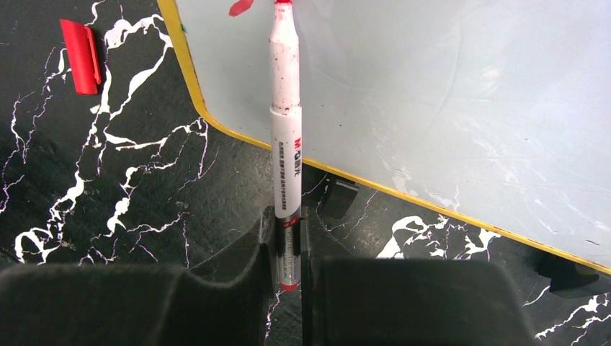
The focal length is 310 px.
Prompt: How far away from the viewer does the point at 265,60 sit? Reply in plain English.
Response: The depth is 10.4 cm.

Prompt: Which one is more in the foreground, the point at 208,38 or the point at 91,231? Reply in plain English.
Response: The point at 208,38 is closest.

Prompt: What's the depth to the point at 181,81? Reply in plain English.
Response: The camera is 19.0 cm from the point at 181,81.

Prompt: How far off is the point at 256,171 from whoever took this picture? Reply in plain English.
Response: About 20.1 cm from the camera.

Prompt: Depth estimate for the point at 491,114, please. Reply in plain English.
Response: The depth is 9.5 cm.

